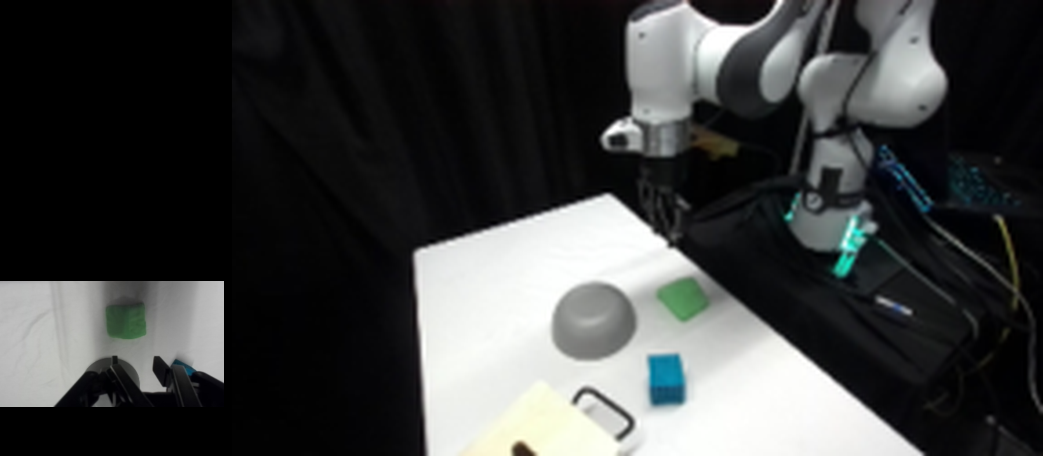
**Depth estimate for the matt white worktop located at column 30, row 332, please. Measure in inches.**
12.8

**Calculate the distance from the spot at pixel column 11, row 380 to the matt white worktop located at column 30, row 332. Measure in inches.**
6.5

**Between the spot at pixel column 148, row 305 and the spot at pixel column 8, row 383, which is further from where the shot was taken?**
spot at pixel column 8, row 383

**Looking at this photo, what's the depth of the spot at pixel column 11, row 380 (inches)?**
14.1

